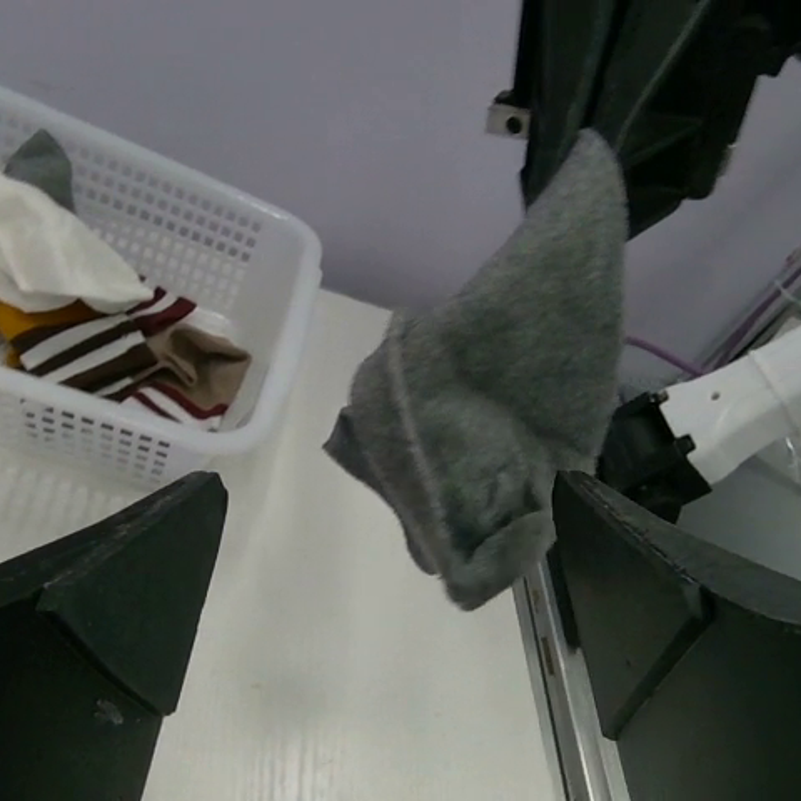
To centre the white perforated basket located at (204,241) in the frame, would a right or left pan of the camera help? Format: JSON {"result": "left"}
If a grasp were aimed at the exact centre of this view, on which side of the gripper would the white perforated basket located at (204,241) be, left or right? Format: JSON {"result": "left"}
